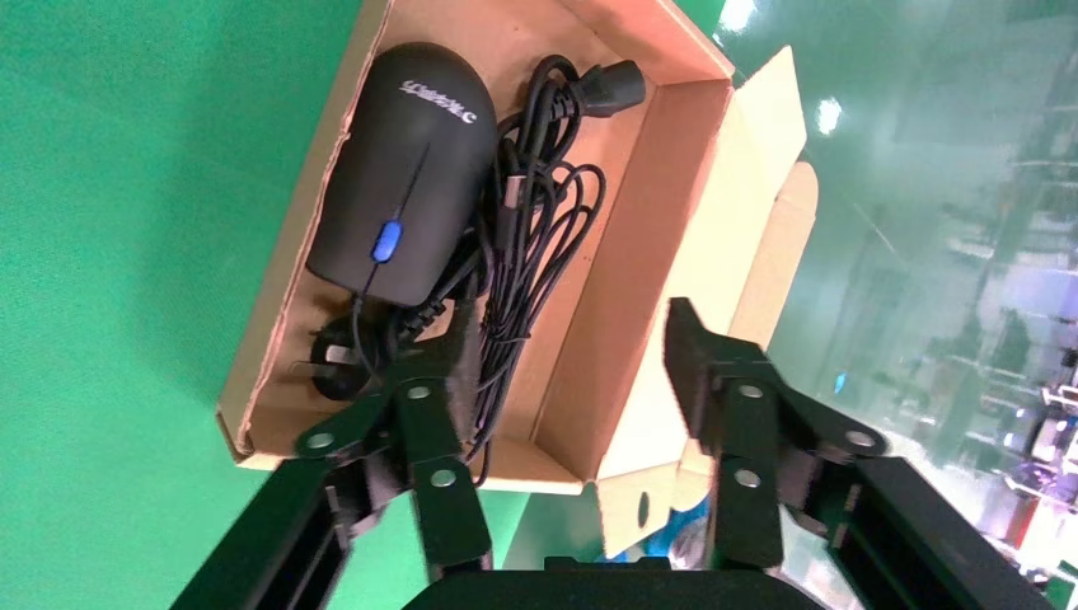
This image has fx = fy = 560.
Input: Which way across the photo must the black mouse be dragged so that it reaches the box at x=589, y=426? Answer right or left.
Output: Right
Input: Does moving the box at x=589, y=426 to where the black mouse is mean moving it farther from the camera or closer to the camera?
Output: Closer
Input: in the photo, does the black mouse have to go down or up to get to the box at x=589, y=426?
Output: Down
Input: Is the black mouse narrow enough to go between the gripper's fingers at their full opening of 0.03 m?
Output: Nope
